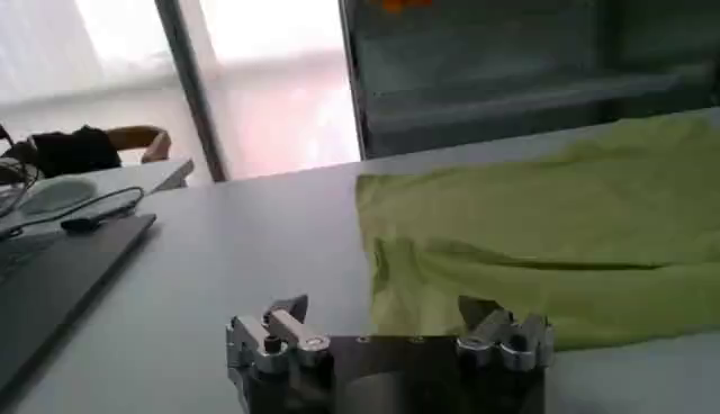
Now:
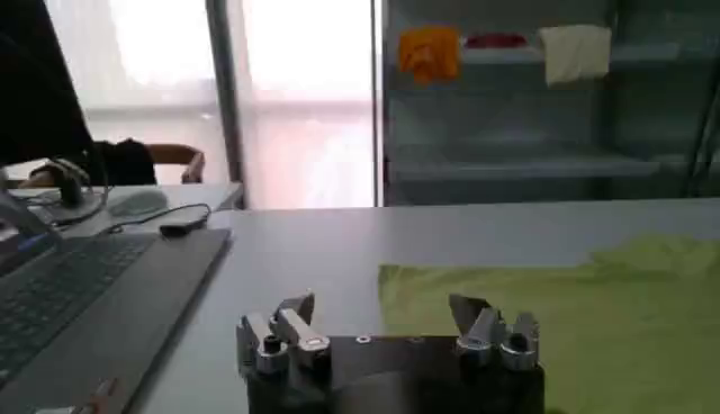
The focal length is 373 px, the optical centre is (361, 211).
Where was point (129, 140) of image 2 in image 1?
[85, 127]
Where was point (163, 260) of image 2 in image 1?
[54, 266]
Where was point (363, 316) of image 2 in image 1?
[306, 319]
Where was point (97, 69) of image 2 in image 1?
[34, 51]
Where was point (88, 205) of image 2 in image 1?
[2, 206]
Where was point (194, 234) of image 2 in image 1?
[105, 227]
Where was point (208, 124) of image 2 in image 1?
[172, 99]
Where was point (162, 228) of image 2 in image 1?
[64, 225]
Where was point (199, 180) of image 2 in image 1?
[166, 162]
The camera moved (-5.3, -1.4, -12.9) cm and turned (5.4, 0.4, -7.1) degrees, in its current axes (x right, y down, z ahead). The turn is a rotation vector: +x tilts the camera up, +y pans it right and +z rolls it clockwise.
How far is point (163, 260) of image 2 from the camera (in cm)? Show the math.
In image 1: (54, 266)
Lens distortion: small
Corrected for the turn = (54, 266) rotated by (-5.4, -0.4, 7.1) degrees = (39, 263)
Disparity in x = 39 - 163 = -124 px
Pixels from centre = 39 - 361 = -322 px
Depth = (focal length * move right - pixels from centre * move ahead) / disparity = (373 * (-5.3) - (-322) * (-12.9)) / (-124) = (-1976.9 - 4153.8) / (-124) = -6130.7 / (-124) = 49.4 cm
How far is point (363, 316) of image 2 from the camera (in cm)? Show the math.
In image 1: (306, 319)
Lens distortion: small
Corrected for the turn = (306, 319) rotated by (-5.4, -0.4, 7.1) degrees = (286, 350)
Disparity in x = 286 - 363 = -77 px
Pixels from centre = 286 - 361 = -75 px
Depth = (focal length * move right - pixels from centre * move ahead) / disparity = (373 * (-5.3) - (-75) * (-12.9)) / (-77) = (-1976.9 - 967.5) / (-77) = -2944.4 / (-77) = 38.2 cm
